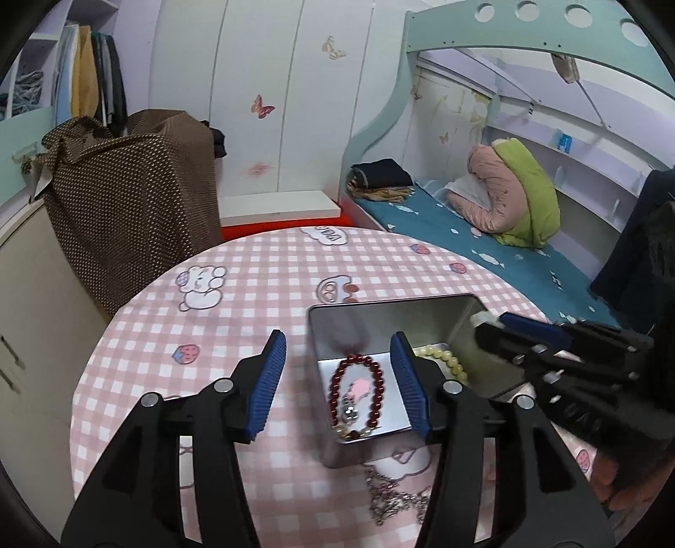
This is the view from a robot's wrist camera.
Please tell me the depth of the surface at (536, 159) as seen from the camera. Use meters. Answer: 1.207 meters
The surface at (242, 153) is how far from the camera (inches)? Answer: 47.4 inches
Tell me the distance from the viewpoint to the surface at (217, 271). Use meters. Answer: 0.290 meters
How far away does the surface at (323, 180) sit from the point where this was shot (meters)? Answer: 1.469 meters
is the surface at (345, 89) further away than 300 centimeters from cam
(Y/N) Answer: N
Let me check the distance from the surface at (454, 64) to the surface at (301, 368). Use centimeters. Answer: 189.6 centimeters
